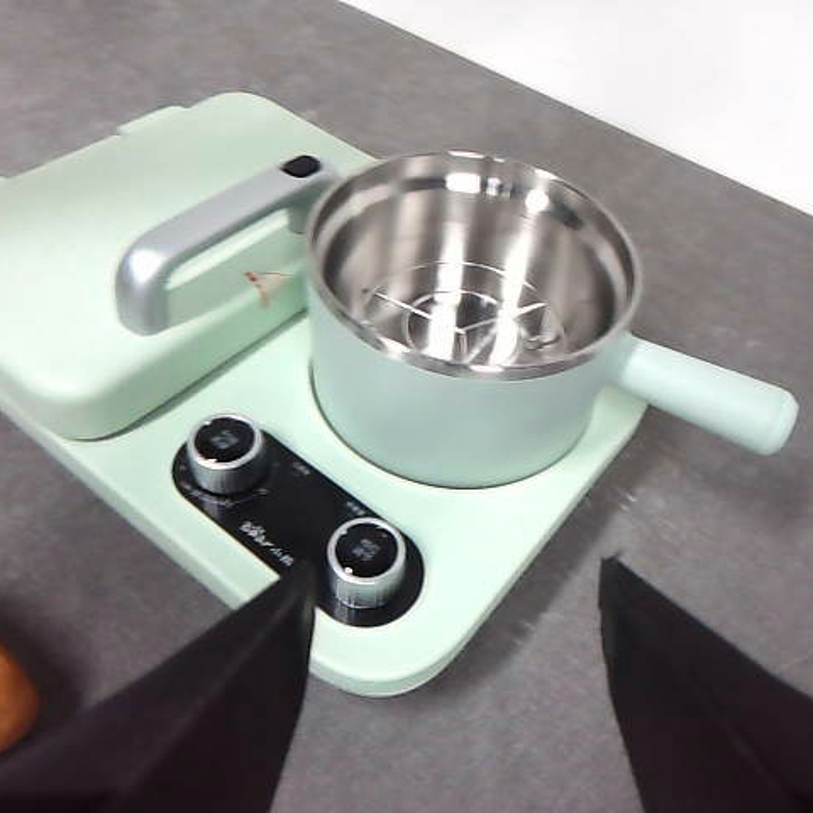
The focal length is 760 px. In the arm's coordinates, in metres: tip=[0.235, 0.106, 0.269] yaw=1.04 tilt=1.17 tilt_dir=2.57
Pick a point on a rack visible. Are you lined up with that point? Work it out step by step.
Rack visible: pixel (473, 271)
Where the gripper would land if lowered straight down: below the image
Error right in the image: about 0.020 m
Error up in the image: about 0.274 m
Image right, in the arm's axes = (cos(yaw), sin(yaw)) = (cos(1.04), sin(1.04)) = (0.506, 0.862)
Image up, in the arm's axes = (-sin(yaw), cos(yaw)) = (-0.862, 0.506)
Move = error right * image right + error up * image up = 0.020 * (0.506, 0.862) + 0.274 * (-0.862, 0.506) = (-0.226, 0.156) m
New position = tip + move = (0.235, 0.106) + (-0.226, 0.156) = (0.009, 0.262) m
Length of the move = sqrt((-0.226)^2 + 0.156^2) = 0.275 m
Lined up (within 0.02 m)? 0.275 >= 0.02, so no
